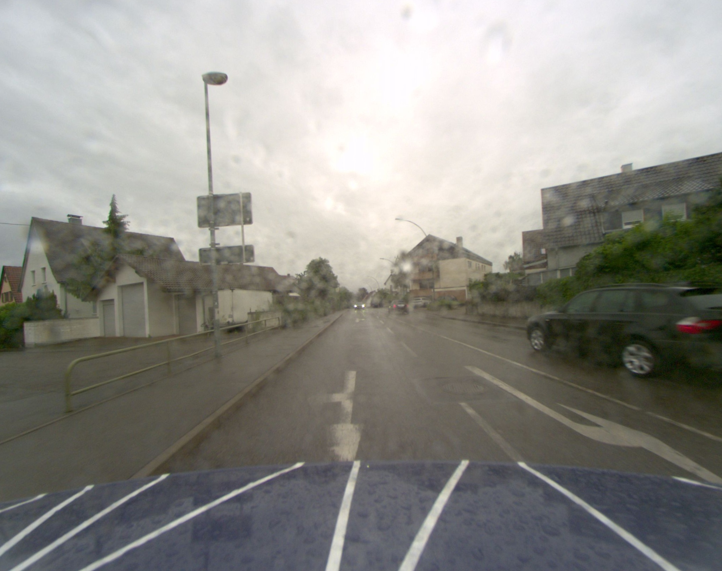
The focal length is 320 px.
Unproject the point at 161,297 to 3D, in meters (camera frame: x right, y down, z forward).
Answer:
(-12.07, 0.74, 19.23)

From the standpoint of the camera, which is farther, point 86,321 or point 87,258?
point 87,258

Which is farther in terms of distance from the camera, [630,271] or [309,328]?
[309,328]

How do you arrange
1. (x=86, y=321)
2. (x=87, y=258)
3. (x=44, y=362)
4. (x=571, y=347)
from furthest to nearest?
(x=87, y=258) > (x=86, y=321) > (x=44, y=362) > (x=571, y=347)

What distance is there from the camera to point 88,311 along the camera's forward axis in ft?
84.6

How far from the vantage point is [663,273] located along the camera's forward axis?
9.80 meters

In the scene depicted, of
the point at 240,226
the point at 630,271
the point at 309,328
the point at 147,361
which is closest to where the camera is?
the point at 240,226

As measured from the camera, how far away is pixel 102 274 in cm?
2007

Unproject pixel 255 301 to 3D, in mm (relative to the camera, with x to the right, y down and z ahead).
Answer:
(-6235, 988, 18809)

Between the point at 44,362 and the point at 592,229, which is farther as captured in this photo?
the point at 592,229

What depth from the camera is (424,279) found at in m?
51.7

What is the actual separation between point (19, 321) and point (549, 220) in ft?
114

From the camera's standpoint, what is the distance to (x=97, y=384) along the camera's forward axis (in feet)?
24.1

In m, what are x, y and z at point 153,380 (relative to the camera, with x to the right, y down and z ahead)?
(-4.76, 2.18, 7.20)

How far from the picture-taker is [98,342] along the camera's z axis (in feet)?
64.8

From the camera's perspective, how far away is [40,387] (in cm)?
753

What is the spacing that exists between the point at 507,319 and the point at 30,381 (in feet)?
66.8

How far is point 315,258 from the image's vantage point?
73298mm

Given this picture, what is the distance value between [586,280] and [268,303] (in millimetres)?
16163

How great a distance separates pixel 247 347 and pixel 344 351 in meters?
3.77

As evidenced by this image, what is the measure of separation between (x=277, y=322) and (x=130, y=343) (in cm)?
806

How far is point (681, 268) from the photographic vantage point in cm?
1024

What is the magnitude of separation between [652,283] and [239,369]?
12.3m
